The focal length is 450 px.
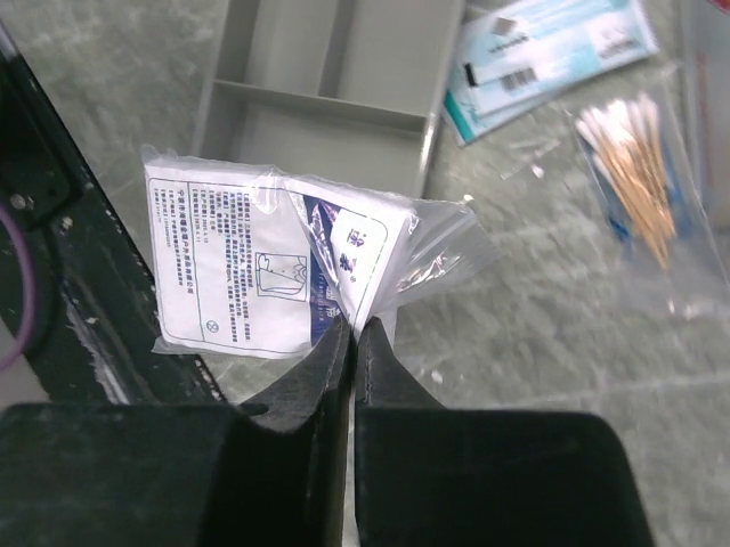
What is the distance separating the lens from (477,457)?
0.103 ft

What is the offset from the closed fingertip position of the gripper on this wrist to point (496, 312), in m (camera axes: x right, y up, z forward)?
(0.082, -0.008, 0.131)

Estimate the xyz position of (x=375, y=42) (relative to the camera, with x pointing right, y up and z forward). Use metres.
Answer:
(0.001, 0.147, 0.286)

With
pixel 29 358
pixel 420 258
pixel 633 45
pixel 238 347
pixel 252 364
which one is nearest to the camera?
pixel 420 258

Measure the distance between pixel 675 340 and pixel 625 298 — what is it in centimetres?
3.8

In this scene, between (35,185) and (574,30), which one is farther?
(35,185)

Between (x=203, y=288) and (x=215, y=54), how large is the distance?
18.4 centimetres

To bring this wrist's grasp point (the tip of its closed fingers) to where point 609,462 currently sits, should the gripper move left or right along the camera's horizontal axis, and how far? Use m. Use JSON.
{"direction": "right", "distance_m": 0.022}

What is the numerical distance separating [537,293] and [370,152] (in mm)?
138

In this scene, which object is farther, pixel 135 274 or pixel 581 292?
pixel 135 274

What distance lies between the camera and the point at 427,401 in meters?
0.08

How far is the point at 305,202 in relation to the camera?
5.27 inches

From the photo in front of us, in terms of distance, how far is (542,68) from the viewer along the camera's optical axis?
10.36 inches

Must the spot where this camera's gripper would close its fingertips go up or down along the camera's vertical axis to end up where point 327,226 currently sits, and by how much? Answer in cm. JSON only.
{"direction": "up", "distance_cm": 3.2}

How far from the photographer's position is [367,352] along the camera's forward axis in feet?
0.36

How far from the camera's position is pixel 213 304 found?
15.4 centimetres

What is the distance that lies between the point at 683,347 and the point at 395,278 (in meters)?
0.23

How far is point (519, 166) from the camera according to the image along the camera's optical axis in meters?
0.28

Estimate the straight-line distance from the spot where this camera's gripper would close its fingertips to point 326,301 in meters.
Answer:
0.01

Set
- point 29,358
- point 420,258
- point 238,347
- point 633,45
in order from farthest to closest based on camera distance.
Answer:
point 29,358 → point 633,45 → point 238,347 → point 420,258

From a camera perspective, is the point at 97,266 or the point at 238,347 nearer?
the point at 238,347

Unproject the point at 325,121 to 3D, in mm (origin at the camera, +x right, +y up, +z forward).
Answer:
(-31, 98, 294)

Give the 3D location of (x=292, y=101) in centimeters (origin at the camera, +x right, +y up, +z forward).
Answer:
(-5.1, 10.7, 28.4)

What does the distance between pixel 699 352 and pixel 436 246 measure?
0.731 ft

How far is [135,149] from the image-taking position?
1.038 feet

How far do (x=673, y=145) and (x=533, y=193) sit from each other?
0.274 feet

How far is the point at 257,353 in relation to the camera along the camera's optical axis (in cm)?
15.8
